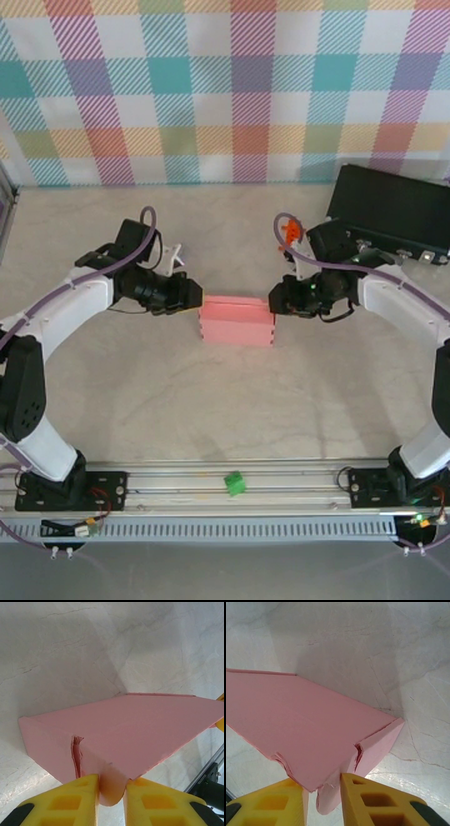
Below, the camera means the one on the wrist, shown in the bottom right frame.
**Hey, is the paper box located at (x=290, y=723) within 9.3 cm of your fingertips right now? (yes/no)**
yes

